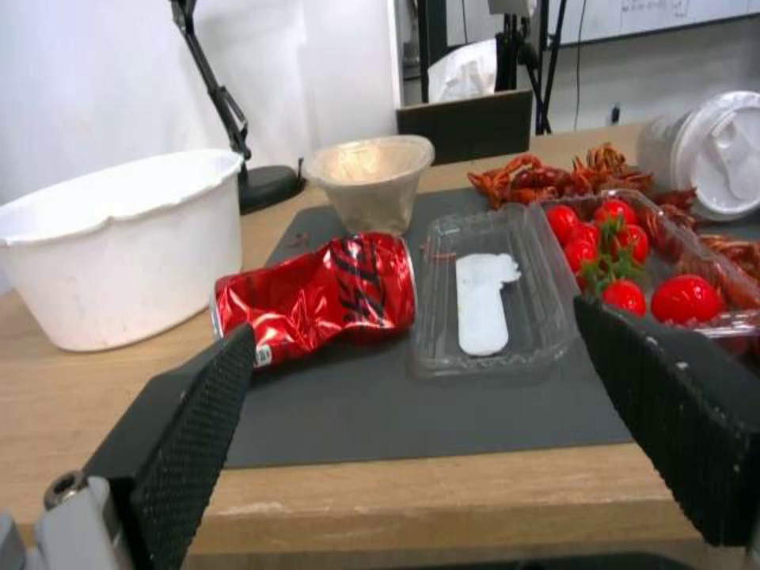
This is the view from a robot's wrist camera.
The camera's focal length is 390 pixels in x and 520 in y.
1. Work out how long the crushed red can is. (in millimeters) Leave out the unit.
134
2. Which one's nearer, the round white bowl at pixel (115, 254) or the beige bowl at pixel (381, 199)?
round white bowl
3. Distance of the crushed red can from the lens? (in millimeters) Leave out the unit.
271
